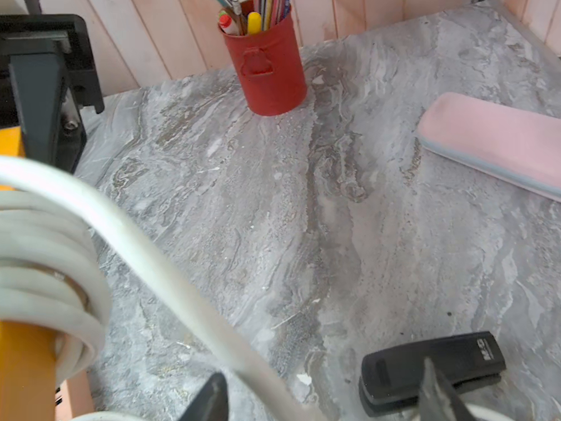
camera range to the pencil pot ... 45.4 cm.
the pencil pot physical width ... 8.4 cm.
